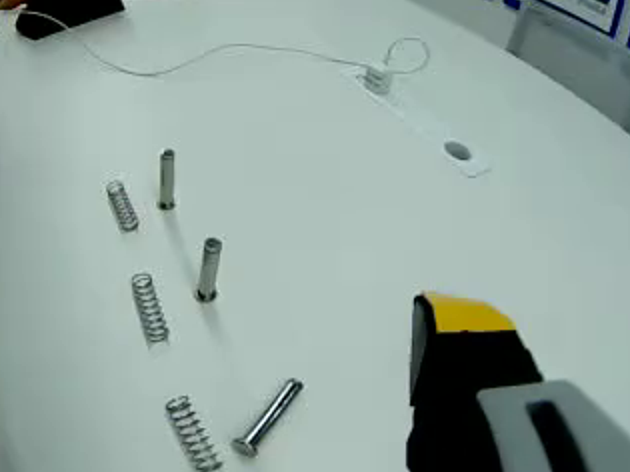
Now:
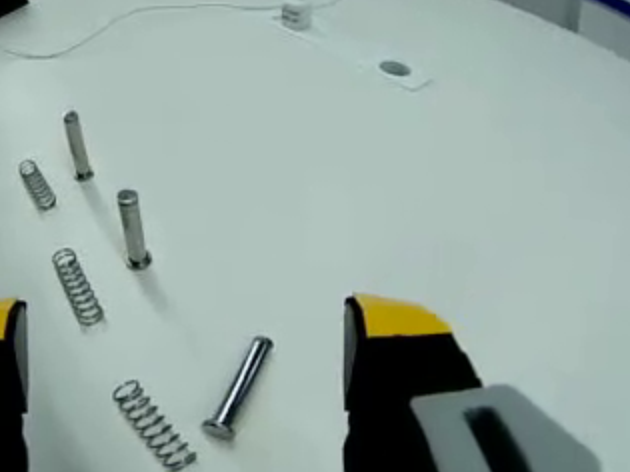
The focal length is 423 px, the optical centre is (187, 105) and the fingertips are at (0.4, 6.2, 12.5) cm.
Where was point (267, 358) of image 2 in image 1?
[296, 397]
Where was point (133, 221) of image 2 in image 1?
[212, 263]
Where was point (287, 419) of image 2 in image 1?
[302, 447]
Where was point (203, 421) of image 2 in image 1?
[234, 438]
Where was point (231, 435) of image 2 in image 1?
[254, 453]
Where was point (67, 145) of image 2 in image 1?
[158, 177]
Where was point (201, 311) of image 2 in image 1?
[251, 346]
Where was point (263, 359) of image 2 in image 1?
[292, 397]
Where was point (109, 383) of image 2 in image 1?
[164, 394]
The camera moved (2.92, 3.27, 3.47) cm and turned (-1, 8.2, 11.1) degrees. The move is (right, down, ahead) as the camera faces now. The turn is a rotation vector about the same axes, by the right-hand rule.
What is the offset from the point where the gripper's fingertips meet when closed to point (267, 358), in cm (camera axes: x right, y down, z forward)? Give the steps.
In image 1: (296, 397)
Lens distortion: too large to triangulate
Depth ≈ 19.1 cm
Right of the camera ≈ 4.2 cm
Down from the camera ≈ 13.3 cm
From the fingertips = (right, down, depth) - fingertips = (4.2, 13.3, 19.1) - (0.4, 6.2, 12.5) = (3.8, 7.1, 6.6) cm
If I closed now, would that point be between the fingertips? no
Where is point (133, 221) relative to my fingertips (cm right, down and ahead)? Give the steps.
In image 1: (212, 263)
Lens distortion: too large to triangulate
Depth ≈ 23.0 cm
Right of the camera ≈ -3.1 cm
Down from the camera ≈ 6.5 cm
From the fingertips = (right, down, depth) - fingertips = (-3.1, 6.5, 23.0) - (0.4, 6.2, 12.5) = (-3.5, 0.3, 10.5) cm
If I closed now, would that point be between the fingertips? no
